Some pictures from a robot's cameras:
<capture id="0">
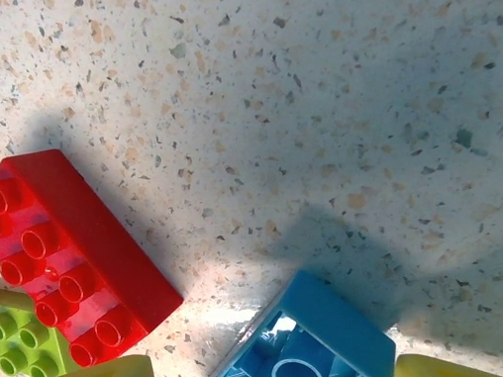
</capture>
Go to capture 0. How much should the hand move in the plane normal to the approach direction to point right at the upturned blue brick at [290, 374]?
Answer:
Right 0.5 centimeters, down 0.5 centimeters
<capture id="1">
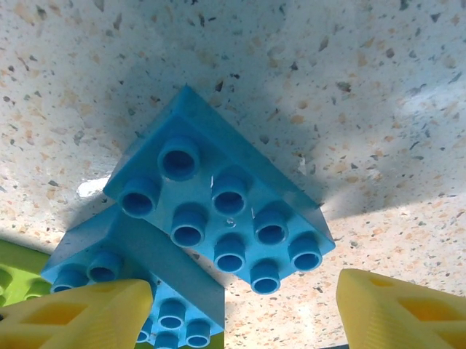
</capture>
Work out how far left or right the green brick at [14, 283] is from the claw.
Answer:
Left 8.5 centimeters
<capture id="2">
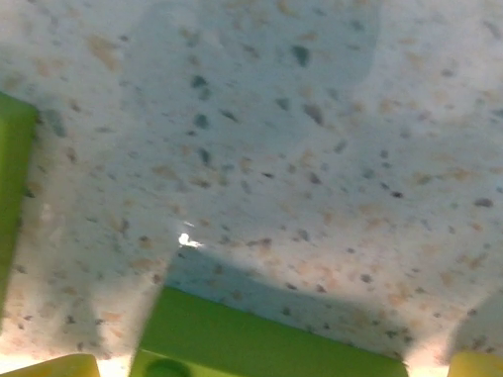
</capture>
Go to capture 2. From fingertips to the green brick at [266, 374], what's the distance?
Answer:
Roughly 1.3 centimeters
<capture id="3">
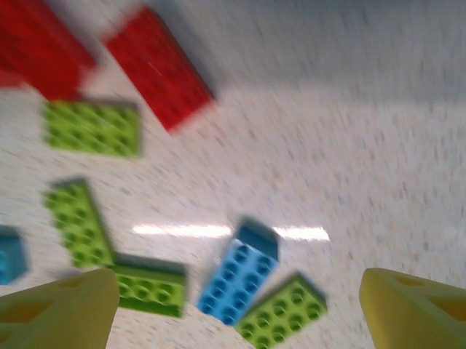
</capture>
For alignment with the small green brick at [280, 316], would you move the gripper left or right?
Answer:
Right
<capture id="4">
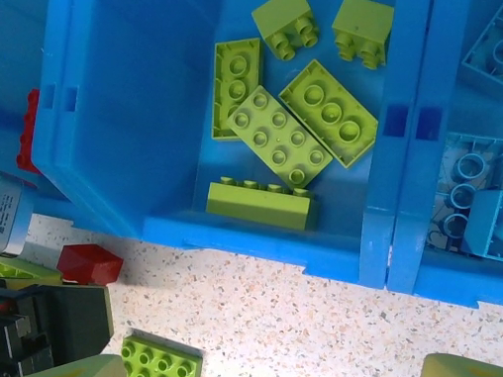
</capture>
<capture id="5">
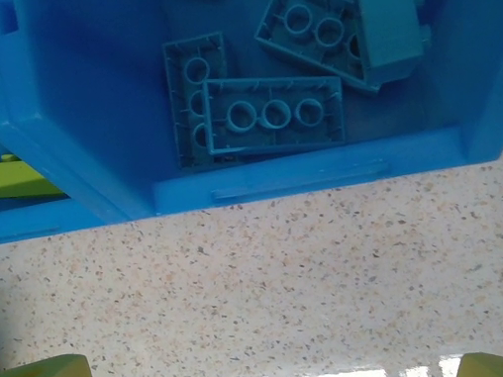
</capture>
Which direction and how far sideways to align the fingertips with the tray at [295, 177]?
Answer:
Right 1.0 centimeters
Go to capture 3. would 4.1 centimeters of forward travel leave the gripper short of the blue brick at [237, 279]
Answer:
Yep
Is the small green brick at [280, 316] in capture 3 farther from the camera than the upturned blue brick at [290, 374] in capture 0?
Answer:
Yep
